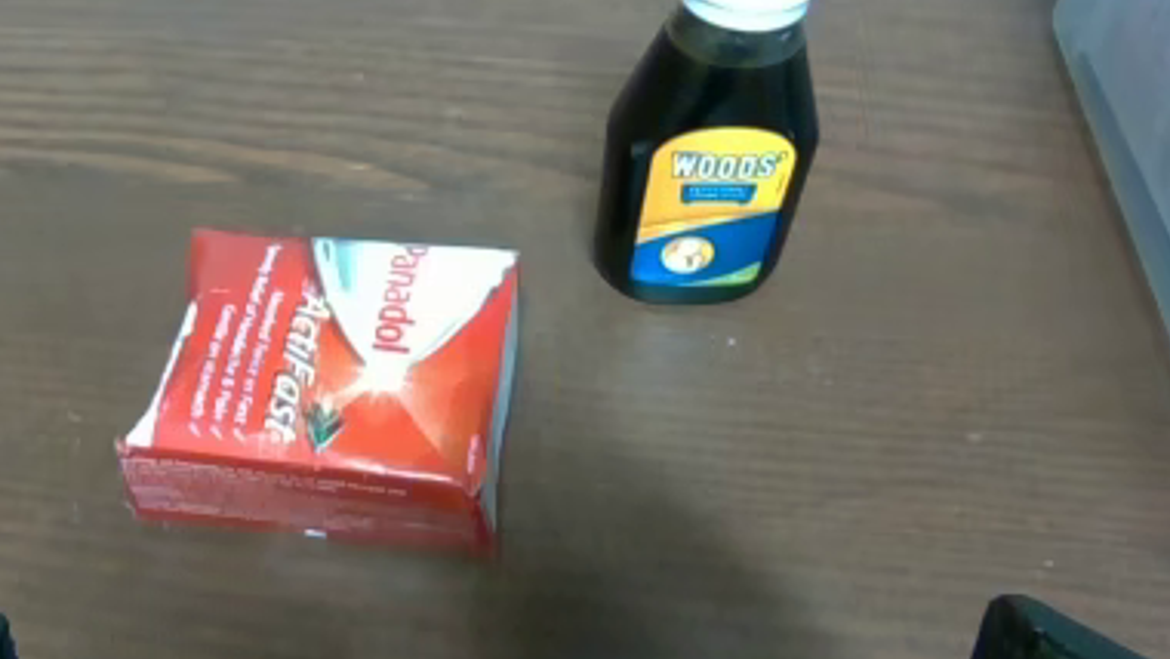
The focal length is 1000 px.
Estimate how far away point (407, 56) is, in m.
0.36
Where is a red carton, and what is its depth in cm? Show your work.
Location: (321, 423)
Endpoints: (166, 368), (506, 403)
Size in the image = √((506 - 166)² + (403 - 368)²) = 342 px
Physical size ≈ 7.8 cm
Depth = focal length · physical size / size in the image = 1000 · 7.8 / 342 = 22.8 cm
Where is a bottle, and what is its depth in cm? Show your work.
Location: (712, 130)
Endpoints: (637, 65), (818, 126)
Size in the image = √((818 - 637)² + (126 - 65)²) = 191 px
Physical size ≈ 4.6 cm
Depth = focal length · physical size / size in the image = 1000 · 4.6 / 191 = 24.1 cm
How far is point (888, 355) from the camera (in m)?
0.27
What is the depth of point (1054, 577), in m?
0.23
